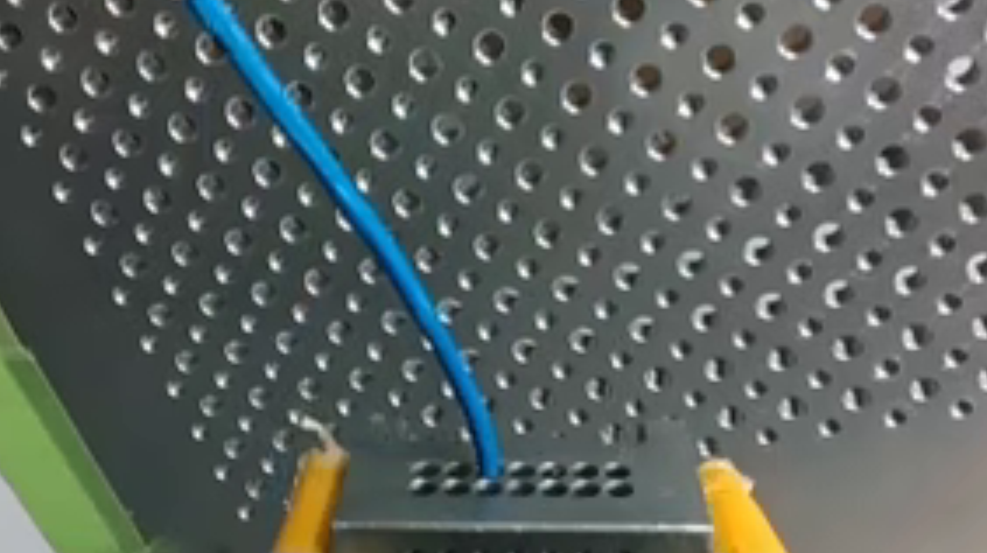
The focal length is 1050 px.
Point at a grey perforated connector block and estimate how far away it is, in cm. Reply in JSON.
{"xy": [572, 530], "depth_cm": 10.9}
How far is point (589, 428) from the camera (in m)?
0.36
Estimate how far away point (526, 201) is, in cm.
31.9
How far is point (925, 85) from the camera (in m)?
0.28
